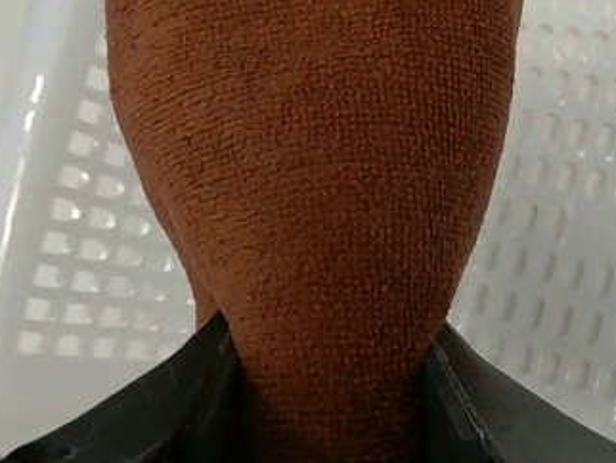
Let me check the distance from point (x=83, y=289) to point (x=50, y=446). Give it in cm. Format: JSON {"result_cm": 17.3}
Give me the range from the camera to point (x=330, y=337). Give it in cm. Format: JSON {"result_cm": 10.8}
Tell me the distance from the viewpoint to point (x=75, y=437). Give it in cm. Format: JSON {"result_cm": 8.0}
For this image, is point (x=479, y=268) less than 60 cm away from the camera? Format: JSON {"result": true}
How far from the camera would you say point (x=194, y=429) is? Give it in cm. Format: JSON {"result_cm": 8.6}
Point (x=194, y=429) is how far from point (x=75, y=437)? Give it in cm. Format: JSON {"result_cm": 1.3}
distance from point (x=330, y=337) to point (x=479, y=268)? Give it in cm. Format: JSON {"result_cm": 16.3}
